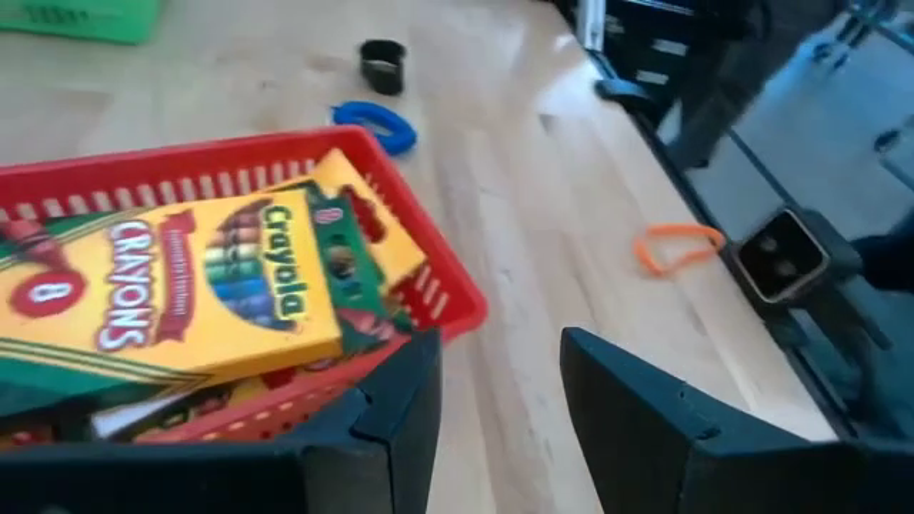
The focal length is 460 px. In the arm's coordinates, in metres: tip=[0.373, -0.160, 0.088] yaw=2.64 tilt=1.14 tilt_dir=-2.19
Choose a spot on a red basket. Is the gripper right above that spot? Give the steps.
Red basket: pixel (427, 291)
Going straight down, the gripper lands at: (426, 476)
Gap right in the picture ≈ -0.011 m
Gap up in the picture ≈ 0.054 m
Picture right, in the arm's axes = (cos(yaw), sin(yaw)) = (cos(2.64), sin(2.64)) = (-0.877, 0.481)
Picture up, in the arm's axes = (-sin(yaw), cos(yaw)) = (-0.481, -0.877)
Move = gap right × picture right + gap up × picture up = -0.011 × (-0.877, 0.481) + 0.054 × (-0.481, -0.877) = (-0.016, -0.053) m
Goal = tip + move = (0.373, -0.160) + (-0.016, -0.053) = (0.357, -0.213) m
Length of the move = √((-0.016)² + (-0.053)²) = 0.055 m
Lined up (within 0.02 m)? 0.055 ≥ 0.02, so no
